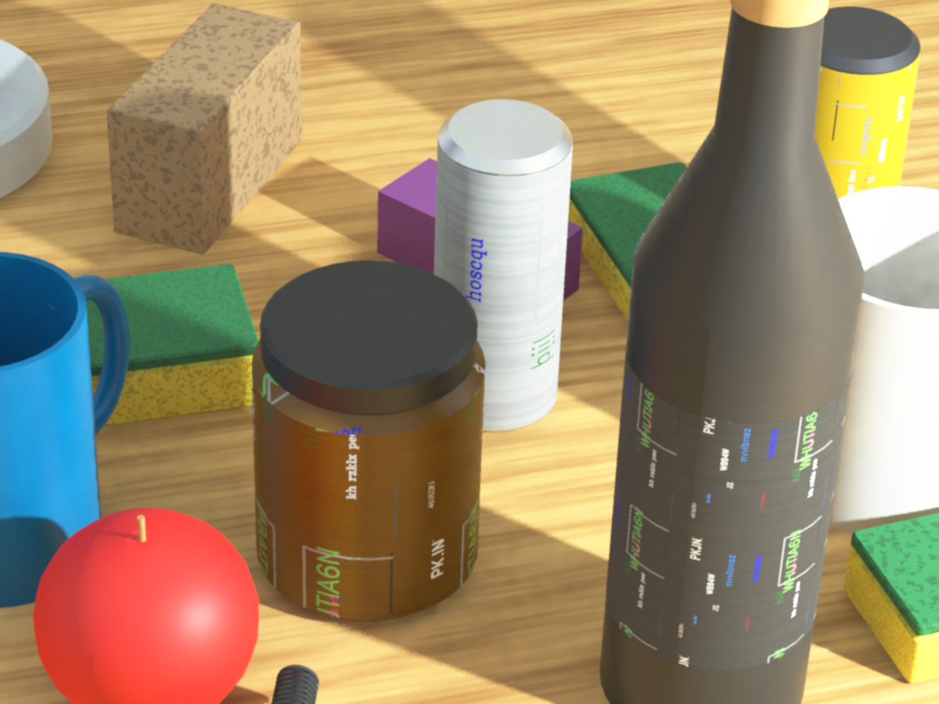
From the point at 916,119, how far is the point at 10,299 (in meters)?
0.508

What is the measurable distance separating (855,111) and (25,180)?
392mm

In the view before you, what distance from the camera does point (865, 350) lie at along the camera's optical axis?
3.217 ft

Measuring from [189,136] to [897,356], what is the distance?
0.341 metres

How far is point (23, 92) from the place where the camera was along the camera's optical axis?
121.5 cm

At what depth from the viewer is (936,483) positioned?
101.2 cm

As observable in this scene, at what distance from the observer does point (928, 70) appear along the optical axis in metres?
1.326

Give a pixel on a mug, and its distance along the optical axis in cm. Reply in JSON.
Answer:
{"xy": [51, 412], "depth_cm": 94.0}

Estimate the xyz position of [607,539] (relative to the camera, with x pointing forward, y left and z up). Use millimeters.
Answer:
(1023, -55, -74)

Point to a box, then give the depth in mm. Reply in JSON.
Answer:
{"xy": [205, 127], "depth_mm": 1139}

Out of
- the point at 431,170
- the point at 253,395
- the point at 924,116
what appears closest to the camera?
the point at 253,395

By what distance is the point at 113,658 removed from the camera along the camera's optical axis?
2.909 ft

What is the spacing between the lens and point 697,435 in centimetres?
84.9

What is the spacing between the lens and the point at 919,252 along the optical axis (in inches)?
41.17

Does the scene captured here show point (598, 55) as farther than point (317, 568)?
Yes

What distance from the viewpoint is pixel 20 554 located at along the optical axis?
0.968 meters

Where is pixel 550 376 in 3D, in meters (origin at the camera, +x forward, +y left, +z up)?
(1.069, -0.033, -0.010)

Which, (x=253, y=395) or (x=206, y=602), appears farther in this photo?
(x=253, y=395)

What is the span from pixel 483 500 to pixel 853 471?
0.148 metres
